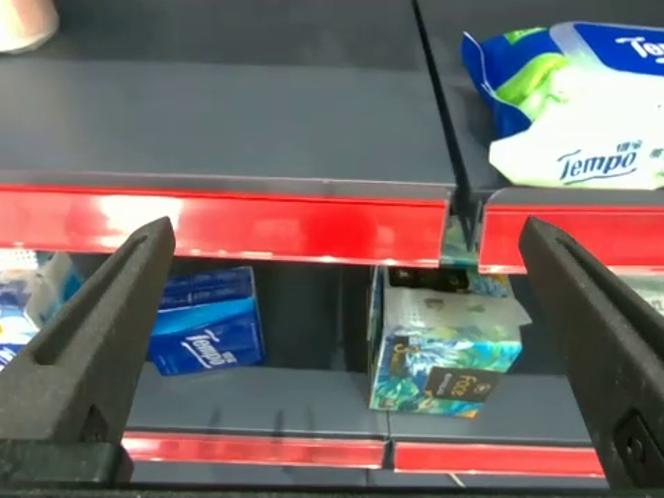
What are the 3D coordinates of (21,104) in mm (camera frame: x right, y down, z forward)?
(-214, -100, 304)

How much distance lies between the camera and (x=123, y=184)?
10.01 inches

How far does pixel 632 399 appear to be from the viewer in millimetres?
83

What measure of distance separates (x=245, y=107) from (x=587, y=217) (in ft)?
0.719

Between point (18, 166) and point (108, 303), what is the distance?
0.220 metres

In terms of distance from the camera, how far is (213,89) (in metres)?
0.322

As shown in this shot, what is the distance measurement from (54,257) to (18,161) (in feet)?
0.914

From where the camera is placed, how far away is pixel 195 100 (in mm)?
311

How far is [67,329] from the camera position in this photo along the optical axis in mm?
84

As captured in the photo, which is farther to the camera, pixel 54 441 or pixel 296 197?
pixel 296 197

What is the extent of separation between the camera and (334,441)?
57.9cm

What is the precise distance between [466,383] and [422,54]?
34.6cm

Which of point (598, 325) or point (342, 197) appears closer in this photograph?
point (598, 325)

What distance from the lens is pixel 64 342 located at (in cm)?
8.2

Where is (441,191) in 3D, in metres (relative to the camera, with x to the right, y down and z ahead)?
(0.060, -0.032, 0.254)

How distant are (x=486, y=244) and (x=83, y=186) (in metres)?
0.230

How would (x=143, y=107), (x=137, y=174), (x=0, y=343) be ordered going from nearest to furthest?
(x=137, y=174)
(x=143, y=107)
(x=0, y=343)

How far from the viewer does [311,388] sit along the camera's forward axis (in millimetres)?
618

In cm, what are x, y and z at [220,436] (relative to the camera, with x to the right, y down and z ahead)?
(-14.1, 23.8, 57.4)

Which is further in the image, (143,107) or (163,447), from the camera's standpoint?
(163,447)

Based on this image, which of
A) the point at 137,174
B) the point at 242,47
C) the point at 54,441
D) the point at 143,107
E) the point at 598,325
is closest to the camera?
the point at 54,441

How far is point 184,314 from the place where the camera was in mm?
522

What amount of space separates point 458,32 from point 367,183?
0.725 ft
